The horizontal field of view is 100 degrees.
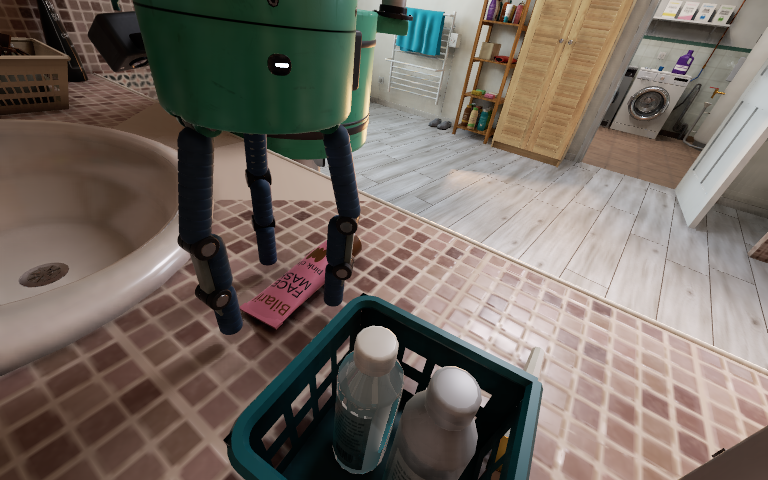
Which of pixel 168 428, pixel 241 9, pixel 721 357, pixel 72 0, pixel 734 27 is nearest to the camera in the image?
pixel 241 9

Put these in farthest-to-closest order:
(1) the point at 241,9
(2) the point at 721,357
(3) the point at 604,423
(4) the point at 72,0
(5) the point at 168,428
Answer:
(4) the point at 72,0 > (2) the point at 721,357 > (3) the point at 604,423 > (5) the point at 168,428 > (1) the point at 241,9

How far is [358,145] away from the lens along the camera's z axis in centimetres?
72.5

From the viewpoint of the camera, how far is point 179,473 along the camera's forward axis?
175 millimetres

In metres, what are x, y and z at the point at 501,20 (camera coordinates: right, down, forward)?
(1.144, -2.137, 3.143)

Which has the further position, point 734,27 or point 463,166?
point 734,27

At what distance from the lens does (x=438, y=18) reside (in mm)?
3455

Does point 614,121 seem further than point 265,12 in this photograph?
Yes

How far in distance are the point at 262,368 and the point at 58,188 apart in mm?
529

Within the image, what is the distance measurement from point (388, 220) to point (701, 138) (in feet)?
20.31

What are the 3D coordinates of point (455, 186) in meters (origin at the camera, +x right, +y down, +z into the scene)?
(0.559, -0.418, 2.523)

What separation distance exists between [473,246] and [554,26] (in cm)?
326.6

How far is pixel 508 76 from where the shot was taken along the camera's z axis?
3454mm

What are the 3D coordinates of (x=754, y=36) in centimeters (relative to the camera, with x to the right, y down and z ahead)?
(483.7, -265.7, 421.4)

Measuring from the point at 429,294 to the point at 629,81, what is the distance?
6.02 meters

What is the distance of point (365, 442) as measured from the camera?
0.516 ft

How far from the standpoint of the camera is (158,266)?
28.2 centimetres

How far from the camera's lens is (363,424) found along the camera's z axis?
14.7cm

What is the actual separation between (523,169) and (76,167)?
3146 millimetres

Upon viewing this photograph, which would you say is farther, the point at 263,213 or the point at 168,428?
the point at 263,213

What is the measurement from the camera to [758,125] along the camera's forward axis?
7.013 ft

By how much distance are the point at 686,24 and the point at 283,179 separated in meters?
6.62

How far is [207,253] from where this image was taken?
0.18 metres
